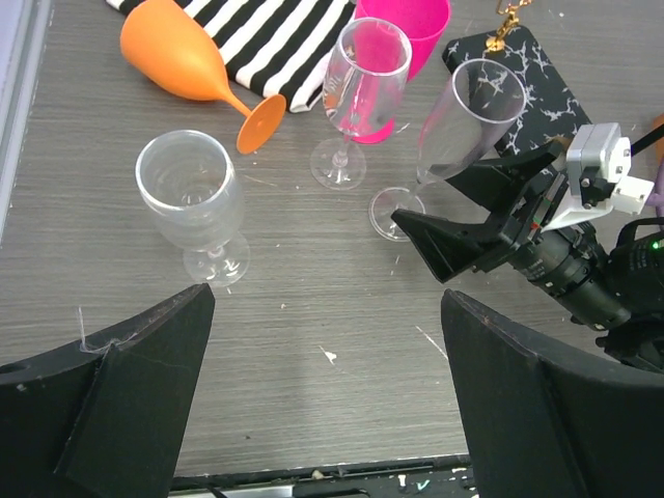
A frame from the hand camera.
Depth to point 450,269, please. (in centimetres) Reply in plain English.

36.1cm.

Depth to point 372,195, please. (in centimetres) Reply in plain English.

47.0cm.

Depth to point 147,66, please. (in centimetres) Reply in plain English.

42.6cm.

